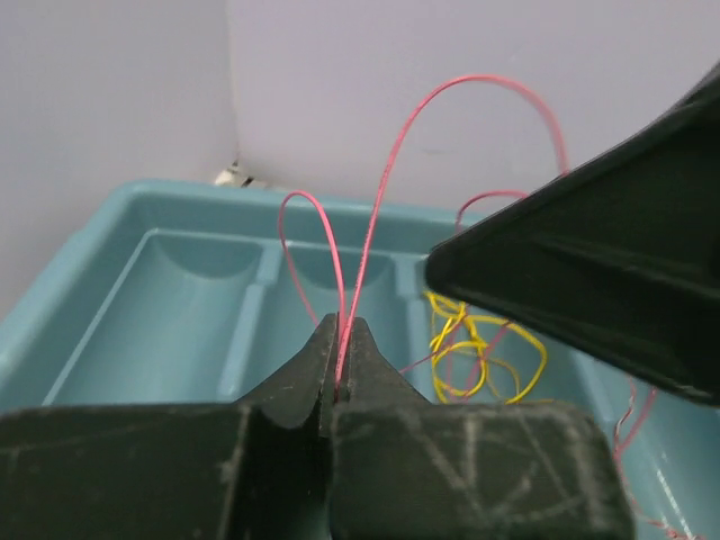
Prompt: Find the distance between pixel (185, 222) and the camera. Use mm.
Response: Approximately 391 mm.

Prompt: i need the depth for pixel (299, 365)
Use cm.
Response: Roughly 9.9 cm from the viewpoint.

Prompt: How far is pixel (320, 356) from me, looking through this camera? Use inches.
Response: The depth is 4.1 in.

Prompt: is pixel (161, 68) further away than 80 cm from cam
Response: no

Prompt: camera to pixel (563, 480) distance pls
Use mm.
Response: It's roughly 31 mm from the lens.

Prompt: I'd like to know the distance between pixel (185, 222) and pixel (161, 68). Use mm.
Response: About 156 mm apart.

